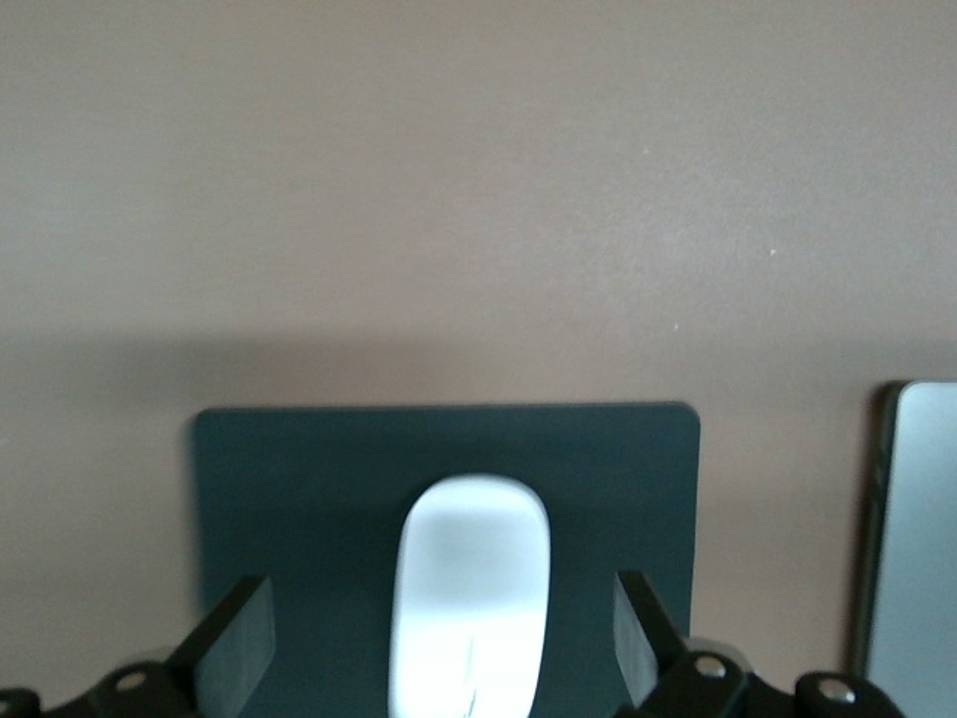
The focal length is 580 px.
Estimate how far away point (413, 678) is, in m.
0.24
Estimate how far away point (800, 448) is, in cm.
24.8
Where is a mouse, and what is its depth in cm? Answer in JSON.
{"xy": [468, 591], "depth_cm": 23.9}
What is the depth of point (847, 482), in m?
0.25
